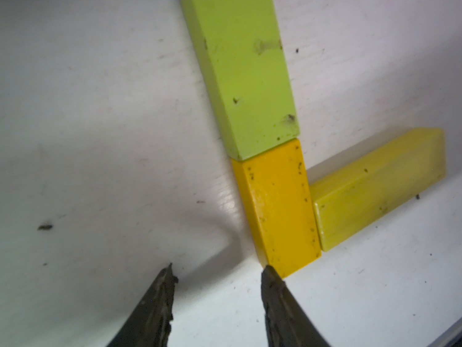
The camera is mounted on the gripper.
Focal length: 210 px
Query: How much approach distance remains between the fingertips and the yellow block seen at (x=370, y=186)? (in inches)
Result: 1.0 inches.
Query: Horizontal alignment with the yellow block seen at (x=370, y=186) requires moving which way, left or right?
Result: Right.
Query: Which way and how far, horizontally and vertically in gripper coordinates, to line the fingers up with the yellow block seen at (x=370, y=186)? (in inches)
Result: Right 3.0 inches and up 1.1 inches.
